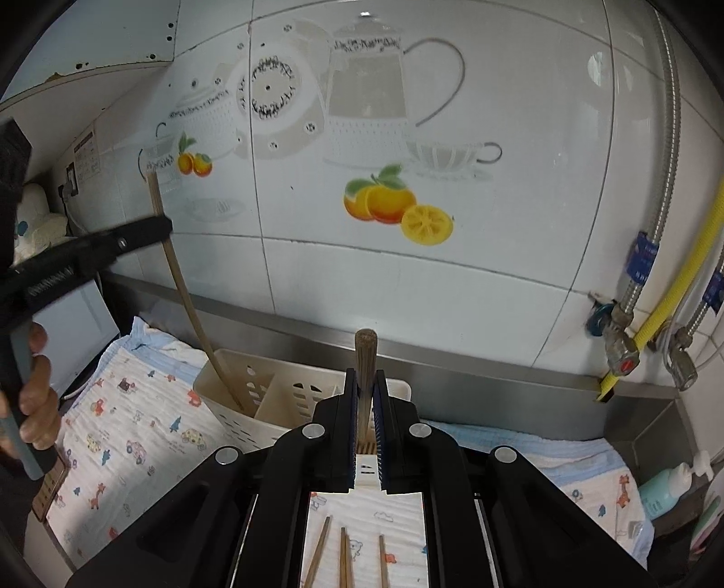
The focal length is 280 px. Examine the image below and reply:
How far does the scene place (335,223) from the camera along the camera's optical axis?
258 millimetres

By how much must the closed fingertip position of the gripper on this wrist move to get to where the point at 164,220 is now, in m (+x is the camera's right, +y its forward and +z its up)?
(-0.129, 0.013, 0.093)

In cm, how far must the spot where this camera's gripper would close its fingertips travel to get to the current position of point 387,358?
17.9

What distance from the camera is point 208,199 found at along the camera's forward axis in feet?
0.921

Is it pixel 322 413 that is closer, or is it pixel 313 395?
pixel 322 413

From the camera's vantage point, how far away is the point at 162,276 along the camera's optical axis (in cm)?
40.1

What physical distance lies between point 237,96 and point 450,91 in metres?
0.201

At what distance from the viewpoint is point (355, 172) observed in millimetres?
223

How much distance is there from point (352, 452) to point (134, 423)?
45.2 cm

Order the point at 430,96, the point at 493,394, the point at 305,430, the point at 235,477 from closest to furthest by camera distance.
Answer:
the point at 235,477 → the point at 305,430 → the point at 430,96 → the point at 493,394

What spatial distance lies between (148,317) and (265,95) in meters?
0.486

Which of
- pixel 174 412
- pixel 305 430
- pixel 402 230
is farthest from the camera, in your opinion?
pixel 174 412

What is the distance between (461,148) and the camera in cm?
18.5

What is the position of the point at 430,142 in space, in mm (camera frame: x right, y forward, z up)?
(55, 190, 132)

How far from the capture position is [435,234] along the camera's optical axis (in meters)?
0.235

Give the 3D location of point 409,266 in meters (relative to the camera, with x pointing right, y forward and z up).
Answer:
(0.046, 0.262, 0.039)

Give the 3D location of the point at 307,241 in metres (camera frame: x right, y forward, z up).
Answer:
(-0.055, 0.278, 0.069)

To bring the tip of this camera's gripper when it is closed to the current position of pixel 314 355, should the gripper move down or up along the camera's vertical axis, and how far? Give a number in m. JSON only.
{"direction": "down", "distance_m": 0.023}

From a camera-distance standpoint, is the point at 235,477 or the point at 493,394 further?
the point at 493,394

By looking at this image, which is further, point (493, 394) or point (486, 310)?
point (493, 394)

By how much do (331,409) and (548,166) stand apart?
9.17 inches

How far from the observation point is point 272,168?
0.240 metres

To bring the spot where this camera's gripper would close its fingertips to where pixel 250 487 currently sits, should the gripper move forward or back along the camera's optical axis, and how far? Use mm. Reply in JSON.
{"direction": "back", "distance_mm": 71}

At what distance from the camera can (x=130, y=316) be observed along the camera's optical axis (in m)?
0.489

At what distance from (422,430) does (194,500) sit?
6.5cm

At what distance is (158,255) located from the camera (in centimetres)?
37.4

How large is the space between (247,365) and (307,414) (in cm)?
8.9
